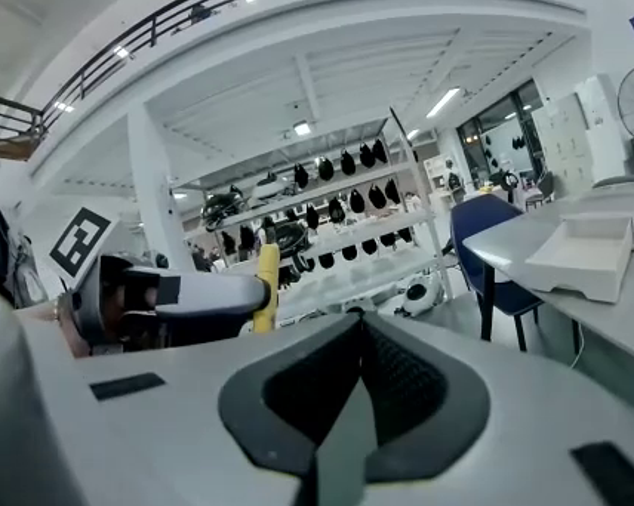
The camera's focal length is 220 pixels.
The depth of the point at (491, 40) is 152.6 cm.
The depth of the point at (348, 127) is 150.4 cm.
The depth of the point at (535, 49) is 145.0 cm.
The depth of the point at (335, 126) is 148.6 cm.
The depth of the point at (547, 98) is 178.0 cm.
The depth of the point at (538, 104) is 209.9 cm.
